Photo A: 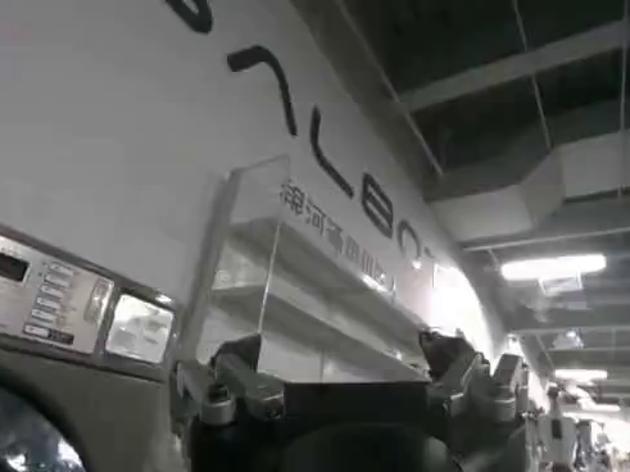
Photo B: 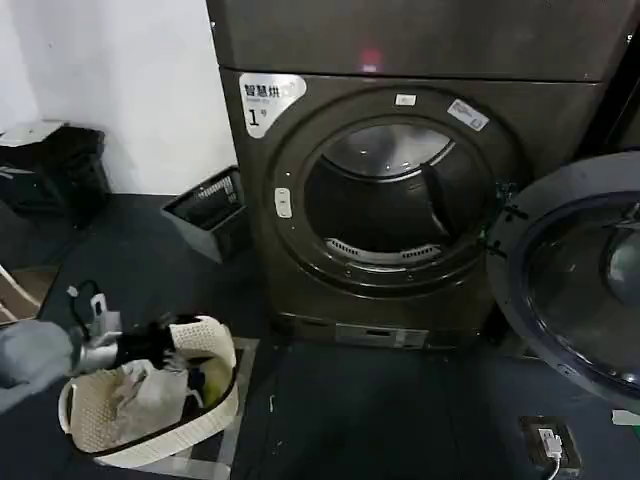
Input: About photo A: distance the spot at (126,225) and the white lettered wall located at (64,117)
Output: Somewhere around 1.4 feet.
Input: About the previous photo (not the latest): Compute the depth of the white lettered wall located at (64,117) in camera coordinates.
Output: Estimated at 4.9 feet.
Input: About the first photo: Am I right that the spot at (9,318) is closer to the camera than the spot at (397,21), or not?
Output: yep
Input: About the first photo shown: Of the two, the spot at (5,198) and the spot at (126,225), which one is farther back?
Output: The spot at (126,225).
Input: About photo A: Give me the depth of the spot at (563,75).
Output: 13.3 feet.
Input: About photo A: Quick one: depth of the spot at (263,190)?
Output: 6.3 feet or so.
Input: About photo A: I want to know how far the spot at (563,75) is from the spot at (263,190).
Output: approx 12.0 feet
